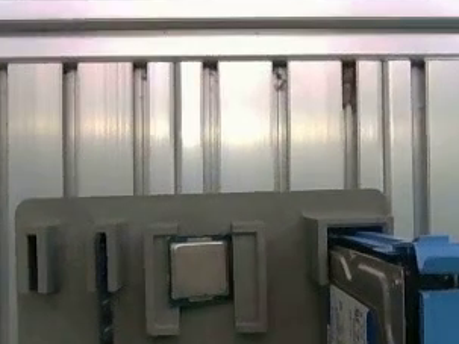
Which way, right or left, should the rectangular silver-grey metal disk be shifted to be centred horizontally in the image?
left
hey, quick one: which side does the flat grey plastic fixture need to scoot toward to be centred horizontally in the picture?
right
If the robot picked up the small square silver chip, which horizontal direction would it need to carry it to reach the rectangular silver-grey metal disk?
right
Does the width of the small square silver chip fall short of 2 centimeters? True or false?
False.
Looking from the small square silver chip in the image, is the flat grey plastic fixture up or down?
down
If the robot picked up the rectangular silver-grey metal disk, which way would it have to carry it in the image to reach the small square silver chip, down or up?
up
